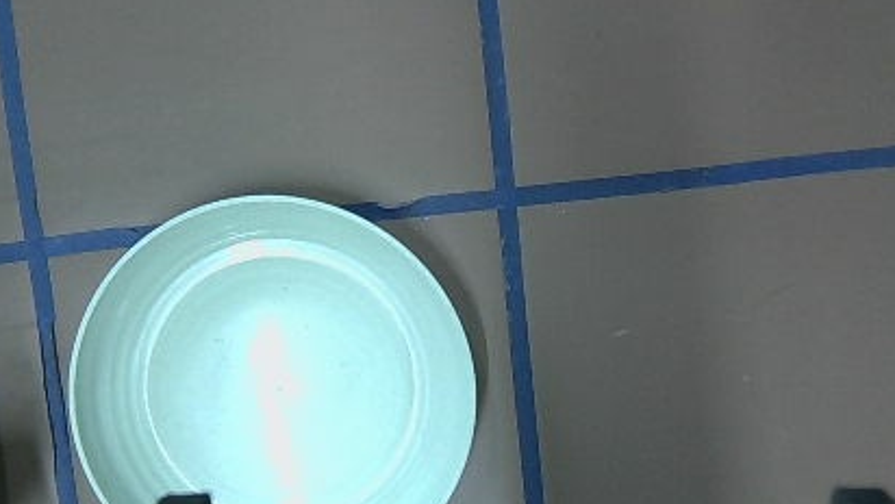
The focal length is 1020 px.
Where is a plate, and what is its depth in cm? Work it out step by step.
Location: (272, 361)
Edges: (96, 291), (450, 493)
Span in pixels = sqrt((450 - 96)^2 + (493 - 291)^2) = 408 px
Real span: about 19.8 cm
Distance = focal length * real span / span in pixels = 1020 * 19.8 / 408 = 49.5 cm
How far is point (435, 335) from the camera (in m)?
0.497
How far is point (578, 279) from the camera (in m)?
0.508
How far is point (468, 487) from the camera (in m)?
0.519
